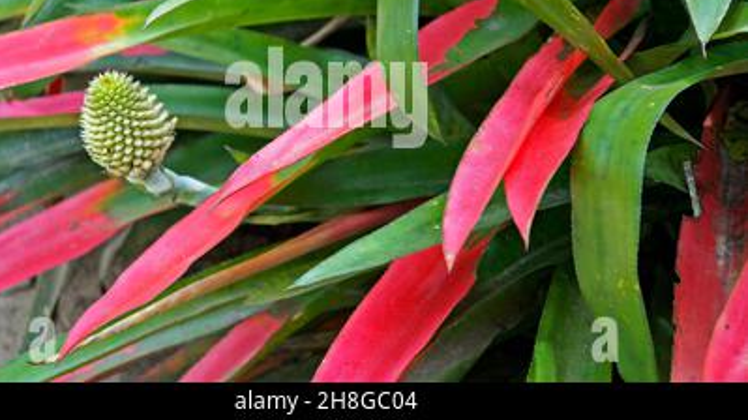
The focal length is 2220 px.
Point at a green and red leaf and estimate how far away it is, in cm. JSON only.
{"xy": [520, 120], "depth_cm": 108.3}
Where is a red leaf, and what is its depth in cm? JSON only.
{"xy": [257, 184], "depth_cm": 109.5}
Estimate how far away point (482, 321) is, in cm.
121.1
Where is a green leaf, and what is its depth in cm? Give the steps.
Pixel: (411, 237)
Endpoints: (295, 284), (563, 188)
Span in the image = √((563 − 295)² + (284 − 188)²) = 285 px
Actual span ≈ 13.6 cm
Depth = focal length × actual span ÷ span in the image = 2220 × 13.6 ÷ 285 = 105.9 cm
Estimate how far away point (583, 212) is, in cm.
105.3
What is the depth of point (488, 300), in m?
1.205
